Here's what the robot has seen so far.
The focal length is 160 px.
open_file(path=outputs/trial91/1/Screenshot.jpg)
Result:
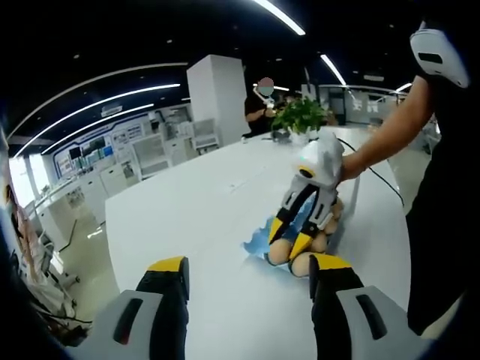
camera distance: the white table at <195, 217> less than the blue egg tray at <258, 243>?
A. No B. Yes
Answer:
A. No
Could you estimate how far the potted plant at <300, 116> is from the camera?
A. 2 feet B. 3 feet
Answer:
B. 3 feet
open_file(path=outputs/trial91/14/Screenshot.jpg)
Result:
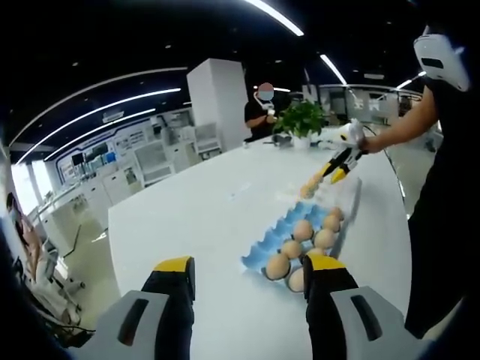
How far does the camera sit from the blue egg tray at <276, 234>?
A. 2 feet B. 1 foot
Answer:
B. 1 foot
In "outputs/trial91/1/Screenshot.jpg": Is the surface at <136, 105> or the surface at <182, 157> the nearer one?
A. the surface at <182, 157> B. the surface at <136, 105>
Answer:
A. the surface at <182, 157>
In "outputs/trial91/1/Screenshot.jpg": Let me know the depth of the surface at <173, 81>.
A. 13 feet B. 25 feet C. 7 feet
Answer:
A. 13 feet
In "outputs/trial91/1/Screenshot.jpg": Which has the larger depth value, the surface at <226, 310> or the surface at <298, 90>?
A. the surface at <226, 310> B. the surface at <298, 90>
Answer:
B. the surface at <298, 90>
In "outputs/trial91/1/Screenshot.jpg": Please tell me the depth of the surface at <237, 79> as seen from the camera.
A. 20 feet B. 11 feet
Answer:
B. 11 feet
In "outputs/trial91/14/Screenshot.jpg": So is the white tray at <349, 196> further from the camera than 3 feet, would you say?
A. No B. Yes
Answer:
A. No
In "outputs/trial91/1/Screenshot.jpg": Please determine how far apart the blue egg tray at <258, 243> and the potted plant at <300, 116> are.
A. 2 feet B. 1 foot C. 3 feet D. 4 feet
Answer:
C. 3 feet
